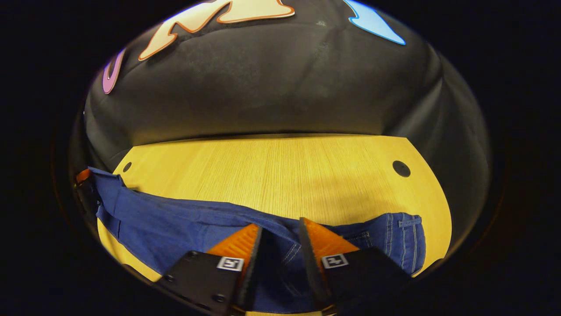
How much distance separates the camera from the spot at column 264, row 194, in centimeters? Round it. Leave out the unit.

24

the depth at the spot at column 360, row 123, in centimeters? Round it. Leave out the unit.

33

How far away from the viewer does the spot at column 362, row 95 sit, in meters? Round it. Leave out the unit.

0.26

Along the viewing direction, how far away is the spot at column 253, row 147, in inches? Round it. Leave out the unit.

14

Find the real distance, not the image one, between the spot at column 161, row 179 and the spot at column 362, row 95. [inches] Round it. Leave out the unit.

22

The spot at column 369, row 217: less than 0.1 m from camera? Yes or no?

No.

